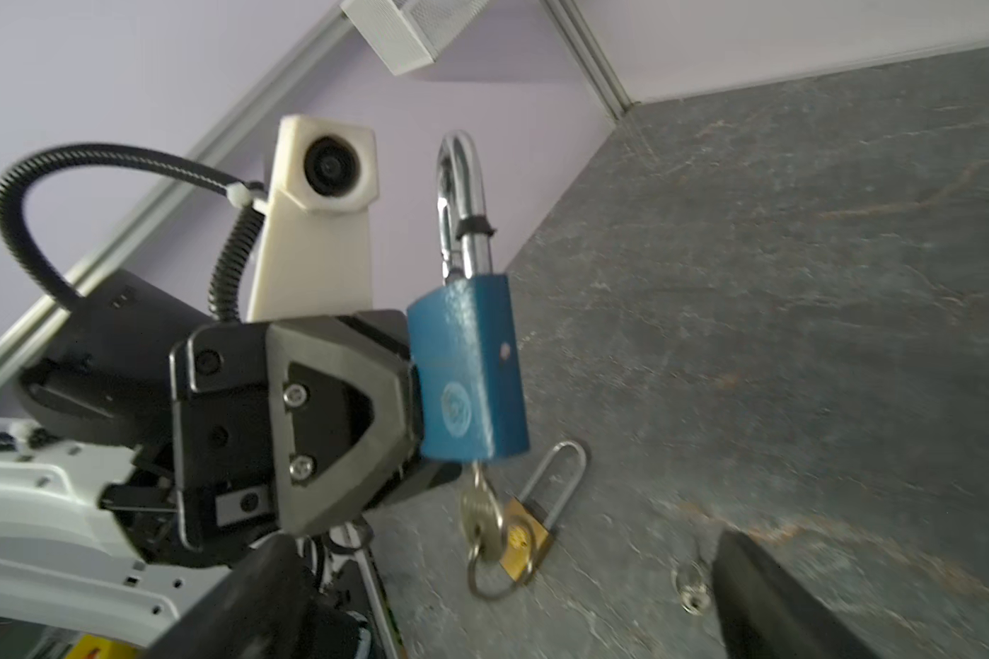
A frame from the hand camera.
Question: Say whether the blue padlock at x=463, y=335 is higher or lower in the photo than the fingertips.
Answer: Higher.

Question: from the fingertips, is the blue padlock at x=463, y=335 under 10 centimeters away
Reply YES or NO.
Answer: YES.

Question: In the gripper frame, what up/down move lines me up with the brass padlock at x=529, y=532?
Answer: 26.4 centimeters down.

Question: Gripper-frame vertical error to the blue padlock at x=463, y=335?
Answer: 3.6 centimeters up.

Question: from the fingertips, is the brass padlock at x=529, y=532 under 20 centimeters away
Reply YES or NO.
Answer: NO.

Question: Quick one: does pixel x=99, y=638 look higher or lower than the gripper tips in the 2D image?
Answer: Lower.

